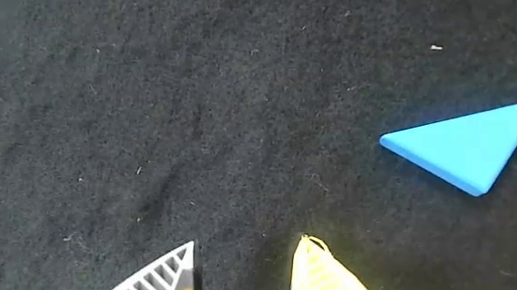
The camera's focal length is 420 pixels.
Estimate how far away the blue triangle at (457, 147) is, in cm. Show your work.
Real size ≈ 2.3 cm
Endpoints: (451, 118), (468, 193)
Size in the image = √((468 - 451)² + (193 - 118)²) = 77 px
Distance = focal length × real size / size in the image = 420 × 2.3 / 77 = 12.5 cm
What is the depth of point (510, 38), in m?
0.14
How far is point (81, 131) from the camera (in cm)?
16.9
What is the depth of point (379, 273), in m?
0.13
